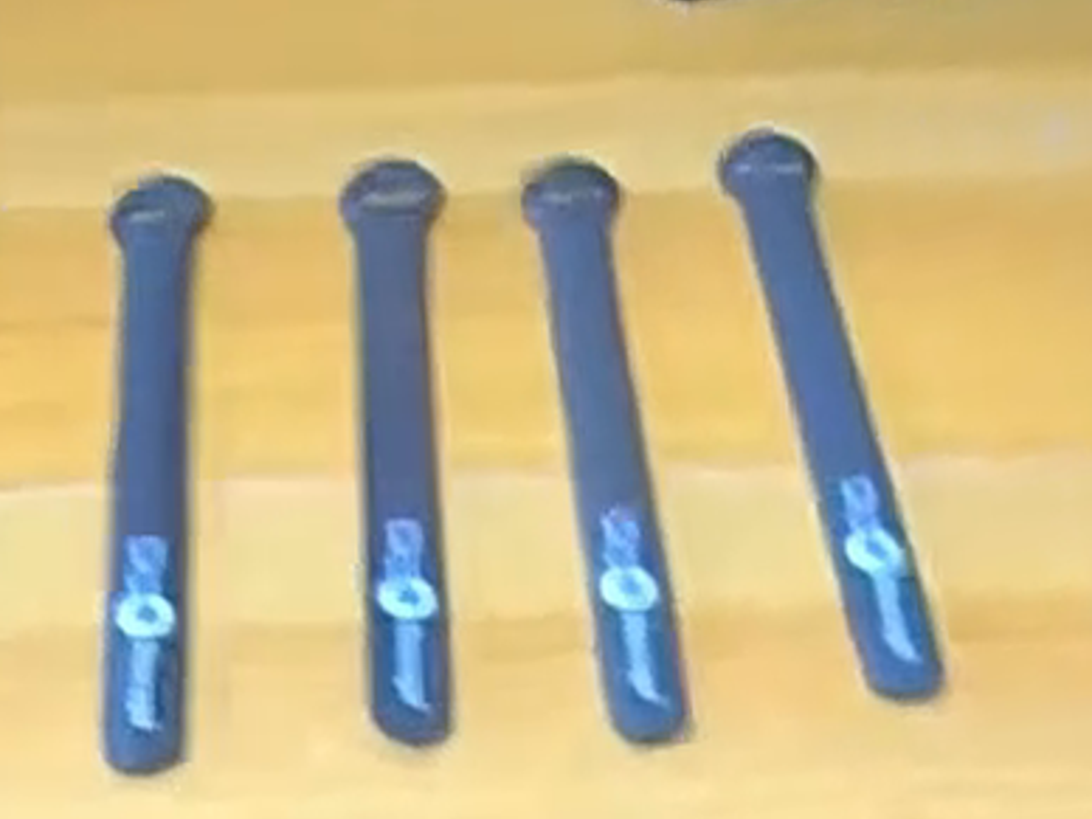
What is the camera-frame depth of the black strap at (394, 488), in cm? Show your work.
Opposite edges: (390, 159), (404, 742)
Physical span parallel to the image plane: about 14.6 cm
Apparent span = sqrt((404 - 390)^2 + (742 - 159)^2) = 583 px
Focal length: about 2120 px
Distance from the camera = focal length * physical span / apparent span = 2120 * 14.6 / 583 = 53.1 cm
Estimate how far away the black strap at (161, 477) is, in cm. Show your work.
Opposite edges: (161, 178), (150, 772)
Physical span parallel to the image plane: about 14.8 cm
Apparent span = sqrt((161 - 150)^2 + (772 - 178)^2) = 594 px
Distance from the camera = focal length * physical span / apparent span = 2120 * 14.8 / 594 = 52.8 cm
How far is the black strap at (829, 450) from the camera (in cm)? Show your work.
Opposite edges: (757, 133), (919, 702)
Physical span parallel to the image plane: about 14.9 cm
Apparent span = sqrt((919 - 757)^2 + (702 - 133)^2) = 592 px
Distance from the camera = focal length * physical span / apparent span = 2120 * 14.9 / 592 = 53.4 cm
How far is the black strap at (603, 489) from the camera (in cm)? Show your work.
Opposite edges: (566, 160), (644, 745)
Physical span parallel to the image plane: about 14.8 cm
Apparent span = sqrt((644 - 566)^2 + (745 - 160)^2) = 590 px
Distance from the camera = focal length * physical span / apparent span = 2120 * 14.8 / 590 = 53.2 cm
